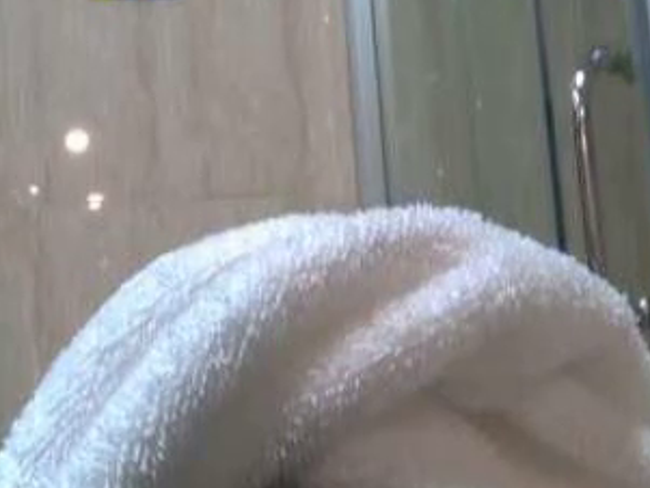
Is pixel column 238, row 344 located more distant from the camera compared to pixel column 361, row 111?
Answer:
no
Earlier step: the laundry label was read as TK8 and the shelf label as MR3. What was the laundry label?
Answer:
The laundry label was TK8.
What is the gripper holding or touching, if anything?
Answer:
Can't tell; no gripper is visible
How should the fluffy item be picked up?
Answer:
Pinch a raised fold gently
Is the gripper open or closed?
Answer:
Can't tell; it's not in view
